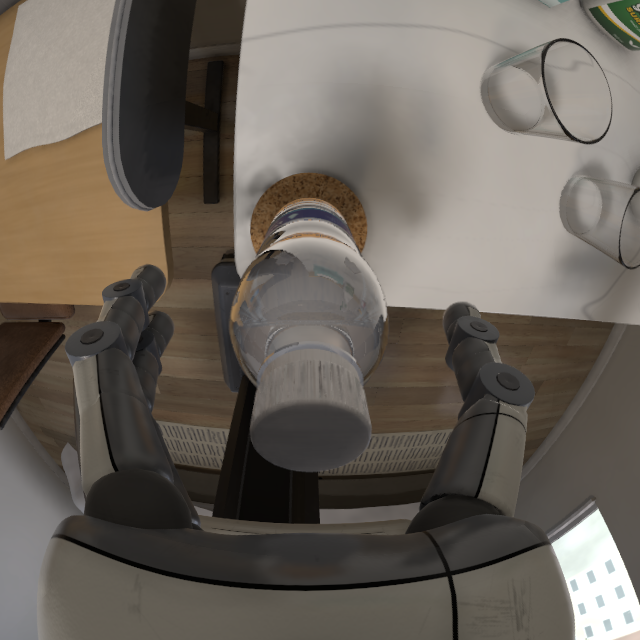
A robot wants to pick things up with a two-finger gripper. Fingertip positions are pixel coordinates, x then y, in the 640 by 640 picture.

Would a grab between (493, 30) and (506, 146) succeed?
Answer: No

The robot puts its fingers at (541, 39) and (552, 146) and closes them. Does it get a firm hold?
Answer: Yes

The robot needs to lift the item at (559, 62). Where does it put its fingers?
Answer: [[535, 39], [567, 147]]

